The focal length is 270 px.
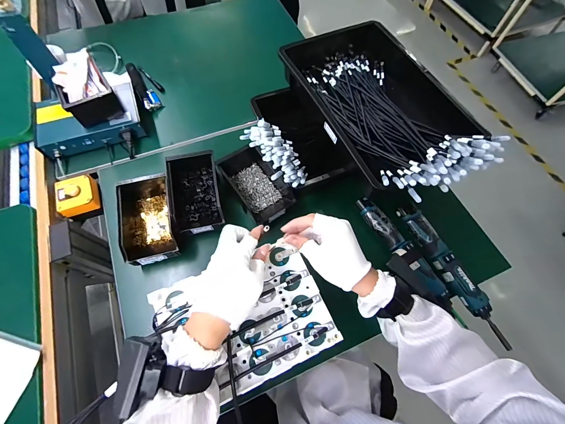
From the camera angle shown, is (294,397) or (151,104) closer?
(294,397)

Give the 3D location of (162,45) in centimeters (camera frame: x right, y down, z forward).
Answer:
(-39.6, -55.0, 90.3)

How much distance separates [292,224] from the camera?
393 millimetres

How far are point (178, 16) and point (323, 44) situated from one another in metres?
0.644

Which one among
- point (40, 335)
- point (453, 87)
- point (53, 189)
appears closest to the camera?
point (40, 335)

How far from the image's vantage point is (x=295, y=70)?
1.926ft

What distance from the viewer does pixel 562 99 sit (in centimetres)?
156.9

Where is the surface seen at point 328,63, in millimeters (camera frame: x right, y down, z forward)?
(123, -393, 712)

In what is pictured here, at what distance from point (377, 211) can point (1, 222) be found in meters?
0.785

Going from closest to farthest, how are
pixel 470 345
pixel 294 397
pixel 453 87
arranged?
pixel 470 345
pixel 294 397
pixel 453 87

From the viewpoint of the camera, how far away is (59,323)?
49.8 cm

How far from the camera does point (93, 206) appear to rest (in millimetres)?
606

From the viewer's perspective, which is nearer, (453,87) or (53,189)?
(53,189)

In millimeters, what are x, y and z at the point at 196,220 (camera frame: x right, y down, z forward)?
(-186, 19, 591)

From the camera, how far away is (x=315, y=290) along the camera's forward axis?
16.27 inches

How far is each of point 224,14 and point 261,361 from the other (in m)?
1.134

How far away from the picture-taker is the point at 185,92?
0.840 meters

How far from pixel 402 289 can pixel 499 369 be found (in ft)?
0.484

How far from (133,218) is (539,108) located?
229.4 centimetres

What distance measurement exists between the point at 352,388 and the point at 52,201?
0.733 m

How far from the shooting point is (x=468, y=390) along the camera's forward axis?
0.334 meters

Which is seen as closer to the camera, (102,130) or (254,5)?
(102,130)

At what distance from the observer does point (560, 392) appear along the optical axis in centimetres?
121.0
